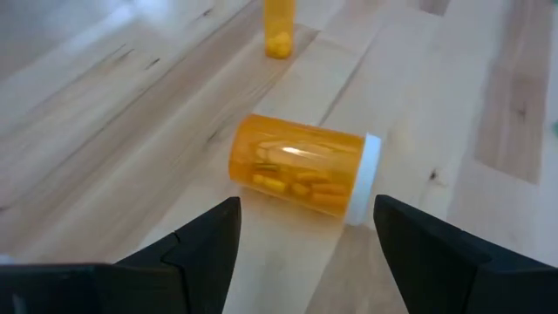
Q: To get the tool pointing straight at the orange bottle at column 301, row 170, which way do I go and by how much? [mm] Roughly is fine.
A: left: 1mm, up: 6mm
Q: How far past the fingertips, in the pointing direction, is the orange bottle at column 301, row 170? [mm] Roughly is fine.
A: 24mm
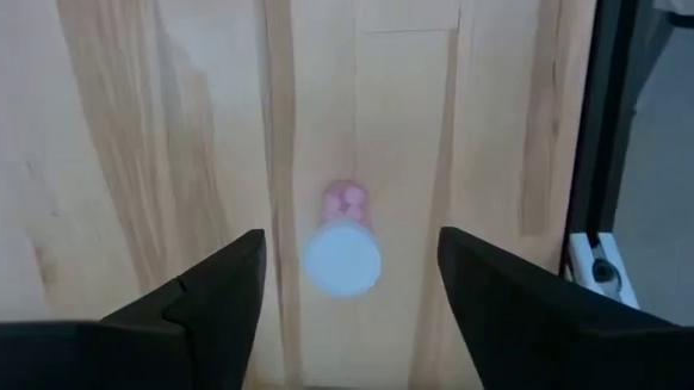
Q: To get the tool pointing straight at the white cap at column 341, row 253, which way do I go and by how much? [mm] Roughly is fine.
A: left: 2mm, down: 12mm
Q: How far past the fingertips, in the pointing direction, is the white cap at column 341, row 253? [mm] Roughly is fine.
A: 16mm
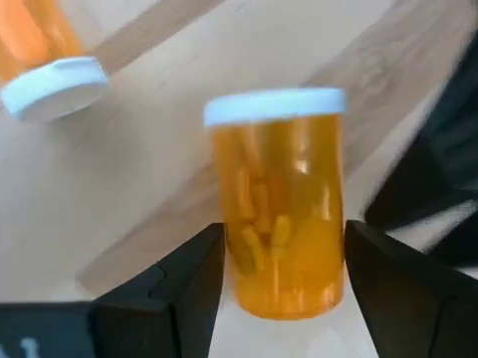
Q: To get the tool pointing straight at the orange medicine bottle at column 279, row 208, which way do I go and by how much? [mm] Roughly is fine.
A: left: 4mm, up: 15mm
